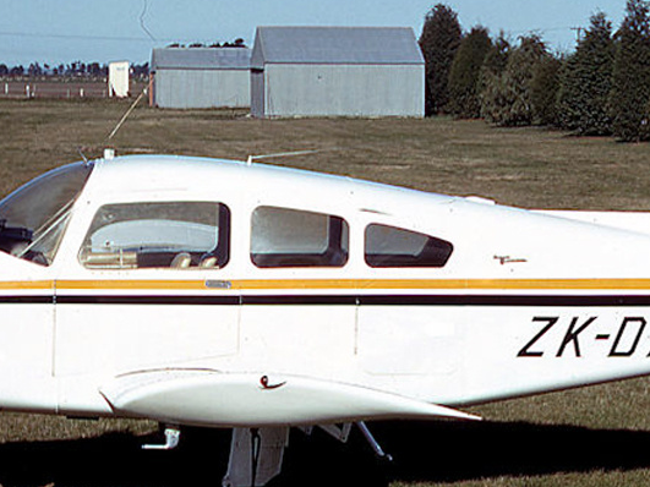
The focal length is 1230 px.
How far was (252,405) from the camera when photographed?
6.93 meters

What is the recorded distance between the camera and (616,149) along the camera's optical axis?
50.5 m

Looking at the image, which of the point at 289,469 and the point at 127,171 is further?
the point at 289,469

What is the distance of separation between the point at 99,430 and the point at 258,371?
3686 millimetres

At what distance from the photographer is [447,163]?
44.8 meters

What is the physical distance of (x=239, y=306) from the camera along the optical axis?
8.07 m

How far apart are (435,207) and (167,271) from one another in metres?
1.84

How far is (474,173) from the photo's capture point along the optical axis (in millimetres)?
40561

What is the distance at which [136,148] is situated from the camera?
45629 mm

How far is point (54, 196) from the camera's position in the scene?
841cm

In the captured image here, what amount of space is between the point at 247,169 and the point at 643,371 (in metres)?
3.08

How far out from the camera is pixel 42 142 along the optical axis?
5393cm

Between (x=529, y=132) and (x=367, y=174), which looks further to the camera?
(x=529, y=132)

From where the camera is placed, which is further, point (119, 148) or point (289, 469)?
point (119, 148)

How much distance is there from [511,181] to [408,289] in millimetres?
29486

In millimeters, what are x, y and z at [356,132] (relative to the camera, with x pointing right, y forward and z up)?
(1728, 66154, 5896)

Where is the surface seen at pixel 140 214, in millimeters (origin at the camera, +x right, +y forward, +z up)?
(-1223, 8315, 188)

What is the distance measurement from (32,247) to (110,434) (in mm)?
3340

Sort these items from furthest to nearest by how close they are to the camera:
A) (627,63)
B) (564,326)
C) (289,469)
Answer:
(627,63)
(289,469)
(564,326)

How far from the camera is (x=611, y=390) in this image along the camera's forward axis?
13.0 metres

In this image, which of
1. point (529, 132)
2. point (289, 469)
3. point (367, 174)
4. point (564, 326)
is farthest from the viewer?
point (529, 132)

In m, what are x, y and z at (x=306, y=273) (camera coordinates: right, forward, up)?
(-0.12, 8.12, -0.20)

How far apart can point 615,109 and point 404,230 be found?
5060cm
